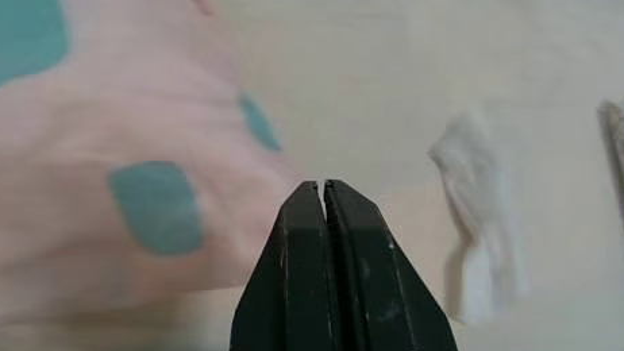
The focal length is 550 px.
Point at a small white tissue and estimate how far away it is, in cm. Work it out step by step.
Location: (493, 281)
Edges: (464, 115), (493, 316)
Span in the image = √((493 - 464)² + (316 - 115)²) = 203 px
Real span ≈ 11.9 cm
Distance = focal length · real span / span in the image = 550 · 11.9 / 203 = 32.2 cm
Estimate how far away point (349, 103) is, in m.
0.341
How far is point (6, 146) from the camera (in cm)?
18.7
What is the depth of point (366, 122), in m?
0.336
